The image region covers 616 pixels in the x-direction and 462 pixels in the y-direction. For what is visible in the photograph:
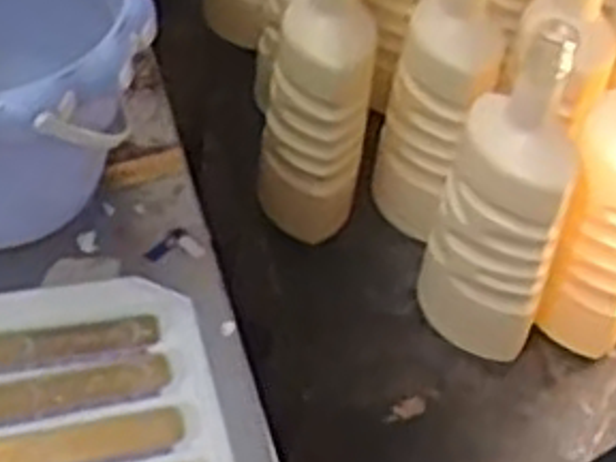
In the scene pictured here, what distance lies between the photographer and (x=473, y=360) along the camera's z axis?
861 millimetres

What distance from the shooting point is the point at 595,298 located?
0.827m

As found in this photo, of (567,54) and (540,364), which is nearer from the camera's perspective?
(567,54)

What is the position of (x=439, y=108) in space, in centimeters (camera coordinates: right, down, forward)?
(9.5, -8.9, 85.8)

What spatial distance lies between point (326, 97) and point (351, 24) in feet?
0.175

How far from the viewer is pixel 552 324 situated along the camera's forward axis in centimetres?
86.0

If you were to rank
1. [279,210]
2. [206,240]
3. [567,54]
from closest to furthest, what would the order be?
[206,240] < [567,54] < [279,210]

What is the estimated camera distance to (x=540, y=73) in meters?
0.718

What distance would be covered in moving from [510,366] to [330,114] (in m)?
0.221

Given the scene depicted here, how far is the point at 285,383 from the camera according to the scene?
0.822 meters

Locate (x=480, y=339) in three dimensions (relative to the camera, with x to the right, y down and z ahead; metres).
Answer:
(0.123, 0.077, 0.854)

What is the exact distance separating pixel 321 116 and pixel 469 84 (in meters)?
0.106

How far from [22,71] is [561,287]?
40.5 centimetres

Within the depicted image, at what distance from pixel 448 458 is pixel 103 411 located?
1.169ft

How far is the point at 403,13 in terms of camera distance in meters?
0.959

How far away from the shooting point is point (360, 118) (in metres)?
0.834

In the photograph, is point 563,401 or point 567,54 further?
point 563,401

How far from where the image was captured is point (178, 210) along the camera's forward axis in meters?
0.588

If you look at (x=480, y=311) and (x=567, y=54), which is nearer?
(x=567, y=54)

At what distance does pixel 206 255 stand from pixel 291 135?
1.034 ft

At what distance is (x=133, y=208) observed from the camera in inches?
23.32

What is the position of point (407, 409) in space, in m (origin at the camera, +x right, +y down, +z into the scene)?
(0.069, 0.123, 0.826)

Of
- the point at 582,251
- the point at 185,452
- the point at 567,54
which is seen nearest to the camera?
the point at 185,452
